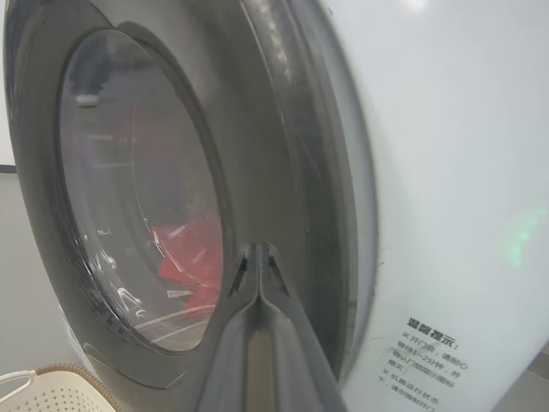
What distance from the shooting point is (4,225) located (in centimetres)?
86.8

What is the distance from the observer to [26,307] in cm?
61.6

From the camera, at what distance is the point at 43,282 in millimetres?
690

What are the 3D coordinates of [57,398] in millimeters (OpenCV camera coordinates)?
(-319, 286, 387)

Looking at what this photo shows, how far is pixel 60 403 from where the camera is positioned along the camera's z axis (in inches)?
15.22

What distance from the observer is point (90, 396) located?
14.58 inches

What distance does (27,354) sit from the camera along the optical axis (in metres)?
0.52

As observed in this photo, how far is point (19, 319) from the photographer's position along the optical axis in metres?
0.58

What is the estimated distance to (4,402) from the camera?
1.160 ft

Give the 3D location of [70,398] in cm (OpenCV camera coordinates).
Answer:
(-29.6, 28.2, 38.4)

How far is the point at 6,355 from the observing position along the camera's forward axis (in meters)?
0.51
